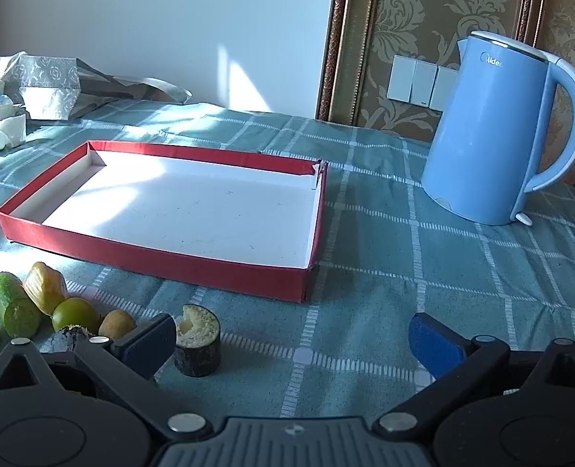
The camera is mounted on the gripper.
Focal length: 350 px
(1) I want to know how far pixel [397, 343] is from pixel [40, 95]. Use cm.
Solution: It's about 71.9 centimeters.
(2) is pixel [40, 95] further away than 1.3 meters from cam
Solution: No.
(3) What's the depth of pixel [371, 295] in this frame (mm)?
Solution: Pixel [371, 295] sits about 297 millimeters away.
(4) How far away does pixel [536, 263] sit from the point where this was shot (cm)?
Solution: Roughly 35.5 centimeters from the viewpoint.
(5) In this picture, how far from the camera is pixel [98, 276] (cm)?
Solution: 28.1 centimeters from the camera.
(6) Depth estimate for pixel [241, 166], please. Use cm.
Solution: Depth: 42.2 centimeters.
